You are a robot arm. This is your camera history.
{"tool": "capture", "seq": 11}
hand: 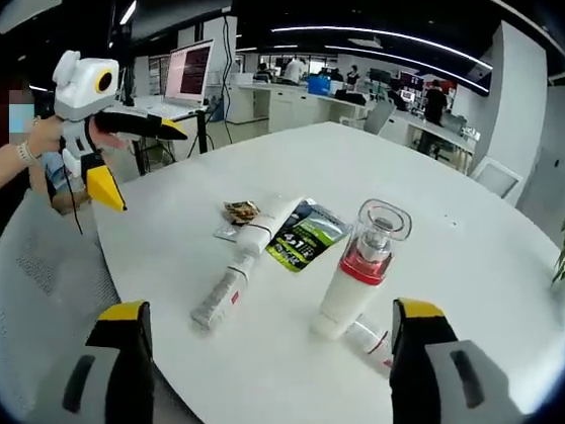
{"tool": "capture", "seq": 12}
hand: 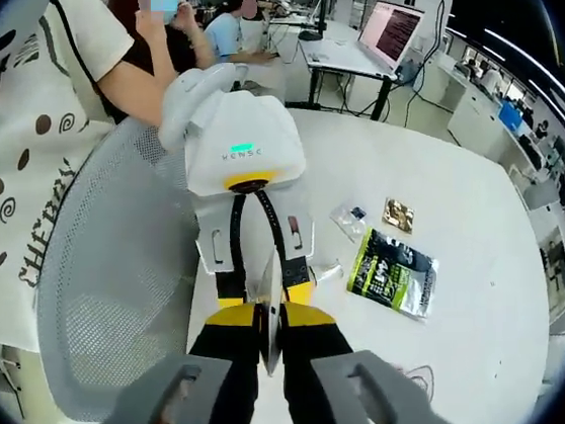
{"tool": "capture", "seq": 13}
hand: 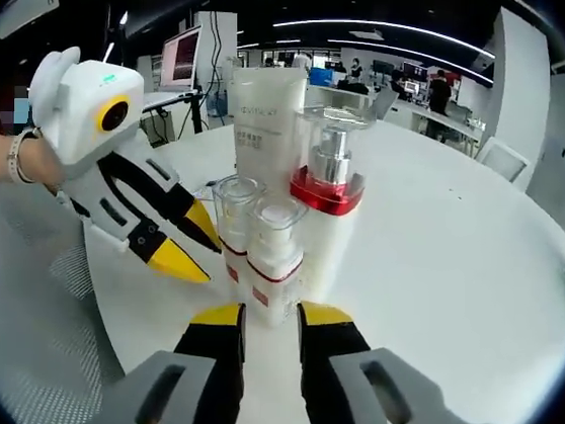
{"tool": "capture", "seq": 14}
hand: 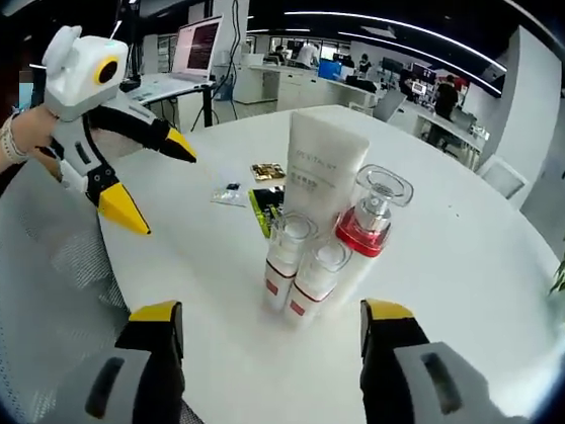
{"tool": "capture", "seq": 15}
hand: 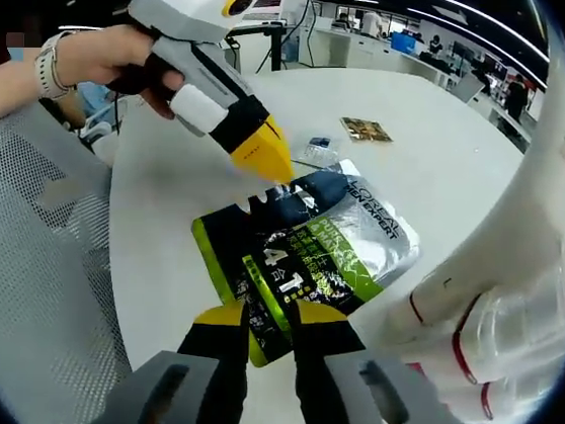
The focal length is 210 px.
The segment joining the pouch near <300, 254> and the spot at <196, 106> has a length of 11.6 cm.
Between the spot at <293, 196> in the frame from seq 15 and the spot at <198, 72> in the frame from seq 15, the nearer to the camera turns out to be the spot at <198, 72> in the frame from seq 15.
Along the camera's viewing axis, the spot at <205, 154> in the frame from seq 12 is 9.3 cm out.
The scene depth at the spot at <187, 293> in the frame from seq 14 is 21.7 cm.
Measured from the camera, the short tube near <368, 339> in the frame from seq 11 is 20.3 cm away.
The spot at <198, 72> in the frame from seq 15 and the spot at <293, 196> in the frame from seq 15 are 12.1 cm apart.
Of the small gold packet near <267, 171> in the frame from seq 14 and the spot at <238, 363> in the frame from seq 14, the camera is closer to the spot at <238, 363> in the frame from seq 14.
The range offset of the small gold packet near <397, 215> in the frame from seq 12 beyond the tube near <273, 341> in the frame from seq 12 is 26.9 cm.
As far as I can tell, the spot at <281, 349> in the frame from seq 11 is 20.2 cm from the camera.
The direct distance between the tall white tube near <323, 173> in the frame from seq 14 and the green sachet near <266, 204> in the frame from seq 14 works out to 21.6 cm.
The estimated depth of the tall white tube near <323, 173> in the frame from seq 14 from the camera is 14.2 cm.
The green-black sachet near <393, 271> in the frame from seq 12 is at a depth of 29.0 cm.
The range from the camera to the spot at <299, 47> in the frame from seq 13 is 444.2 cm.
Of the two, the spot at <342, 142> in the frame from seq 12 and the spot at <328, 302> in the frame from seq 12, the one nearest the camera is the spot at <328, 302> in the frame from seq 12.
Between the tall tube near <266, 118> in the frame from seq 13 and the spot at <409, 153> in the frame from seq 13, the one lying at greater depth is the spot at <409, 153> in the frame from seq 13.
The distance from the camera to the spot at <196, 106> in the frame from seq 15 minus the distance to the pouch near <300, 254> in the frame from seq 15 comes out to -4.4 cm.
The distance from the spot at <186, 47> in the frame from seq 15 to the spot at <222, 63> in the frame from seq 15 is 4.9 cm.
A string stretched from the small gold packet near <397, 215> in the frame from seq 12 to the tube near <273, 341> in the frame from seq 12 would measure 34.9 cm.
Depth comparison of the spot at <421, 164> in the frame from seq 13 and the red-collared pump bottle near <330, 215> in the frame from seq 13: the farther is the spot at <421, 164> in the frame from seq 13.
